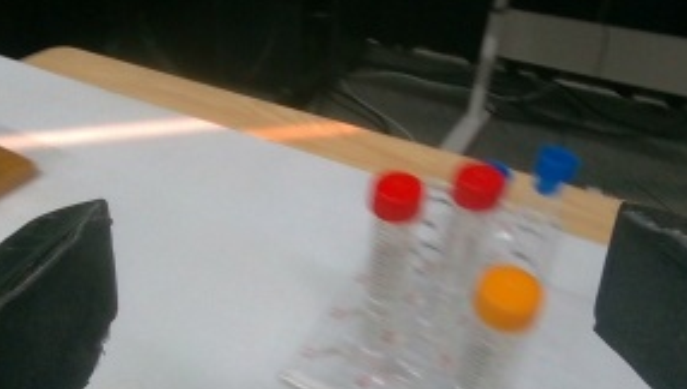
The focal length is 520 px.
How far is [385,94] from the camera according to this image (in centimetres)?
198.9

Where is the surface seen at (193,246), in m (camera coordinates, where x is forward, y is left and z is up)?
(0.353, 0.104, -0.036)

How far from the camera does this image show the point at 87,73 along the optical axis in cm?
61.2

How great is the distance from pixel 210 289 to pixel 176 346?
0.046m

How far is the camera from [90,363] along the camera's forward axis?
79 millimetres

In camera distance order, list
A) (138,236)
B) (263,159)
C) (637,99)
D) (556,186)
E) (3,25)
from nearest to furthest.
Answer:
(556,186), (138,236), (263,159), (3,25), (637,99)

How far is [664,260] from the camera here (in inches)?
3.17

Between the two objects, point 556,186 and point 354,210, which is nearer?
point 556,186

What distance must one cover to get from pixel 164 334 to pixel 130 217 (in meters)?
0.116

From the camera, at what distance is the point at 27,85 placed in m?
0.531

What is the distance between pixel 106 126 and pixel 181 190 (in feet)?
0.443

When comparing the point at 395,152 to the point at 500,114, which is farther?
the point at 500,114

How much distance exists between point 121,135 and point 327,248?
23.4 cm

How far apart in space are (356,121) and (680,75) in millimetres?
933

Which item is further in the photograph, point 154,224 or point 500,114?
point 500,114

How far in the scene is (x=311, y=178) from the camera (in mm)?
426

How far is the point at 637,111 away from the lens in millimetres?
1961

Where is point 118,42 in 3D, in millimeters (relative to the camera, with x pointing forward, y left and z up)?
(1564, 697, 473)

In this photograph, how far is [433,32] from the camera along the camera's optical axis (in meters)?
2.220

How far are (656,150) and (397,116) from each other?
83.0cm

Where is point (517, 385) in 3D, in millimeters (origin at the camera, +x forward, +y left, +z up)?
(285, -92, -102)

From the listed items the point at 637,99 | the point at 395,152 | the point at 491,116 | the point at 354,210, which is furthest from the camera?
the point at 637,99

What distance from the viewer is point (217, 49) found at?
1.627 m
